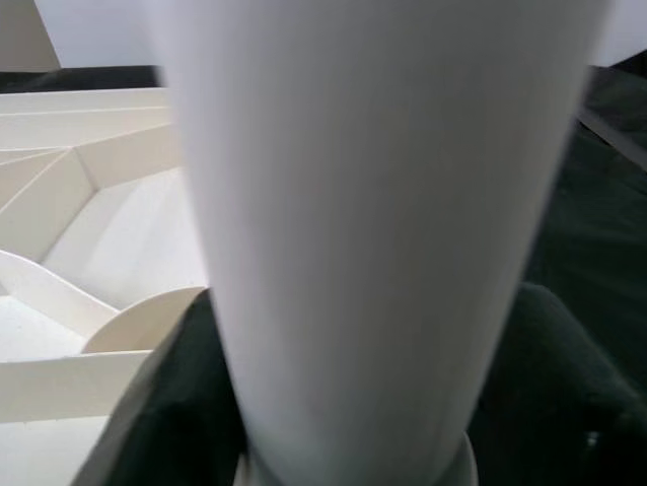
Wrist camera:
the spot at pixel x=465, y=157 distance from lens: 4.4 centimetres.
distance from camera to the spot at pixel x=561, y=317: 7.0 centimetres.
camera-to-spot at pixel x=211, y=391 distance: 5.9 centimetres.
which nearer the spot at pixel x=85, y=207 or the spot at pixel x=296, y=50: The spot at pixel x=296, y=50.
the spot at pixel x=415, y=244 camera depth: 5.0 centimetres.
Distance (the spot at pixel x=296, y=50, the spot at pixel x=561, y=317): 6.1 centimetres.
